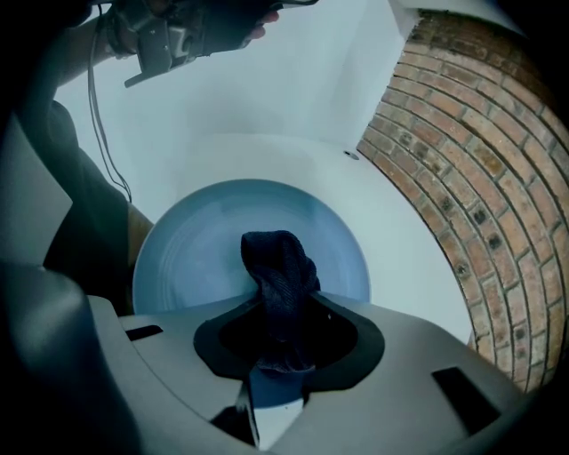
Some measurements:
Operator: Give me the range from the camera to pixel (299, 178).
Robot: 27.4 centimeters
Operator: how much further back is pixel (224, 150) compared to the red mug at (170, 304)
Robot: I can't find the red mug in this picture.
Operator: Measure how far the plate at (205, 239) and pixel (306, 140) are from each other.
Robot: 45.7 centimeters
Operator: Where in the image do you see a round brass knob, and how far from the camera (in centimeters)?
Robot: I can't answer that: there isn't a round brass knob in the photo.
